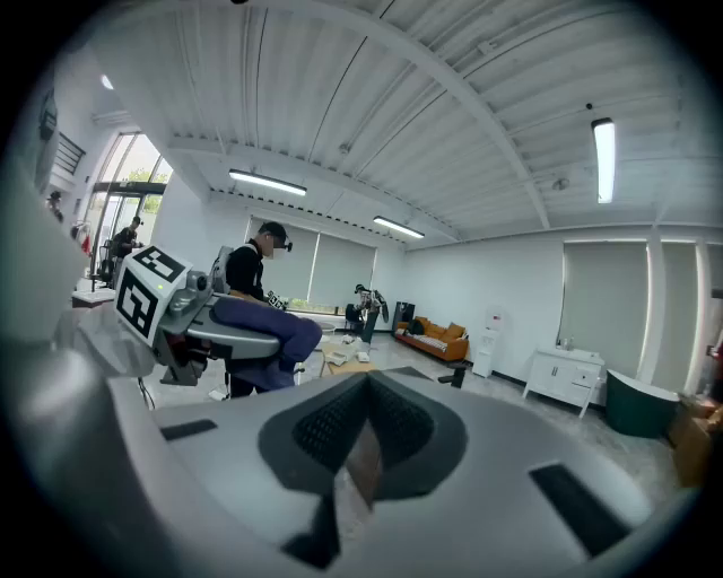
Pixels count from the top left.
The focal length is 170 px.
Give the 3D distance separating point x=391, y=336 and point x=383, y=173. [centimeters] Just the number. 401.4
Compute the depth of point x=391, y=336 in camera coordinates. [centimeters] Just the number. 473.2
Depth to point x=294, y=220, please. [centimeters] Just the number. 385.0
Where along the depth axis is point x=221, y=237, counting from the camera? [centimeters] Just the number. 305.2
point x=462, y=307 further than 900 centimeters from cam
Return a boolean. False
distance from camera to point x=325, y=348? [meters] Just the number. 1.844
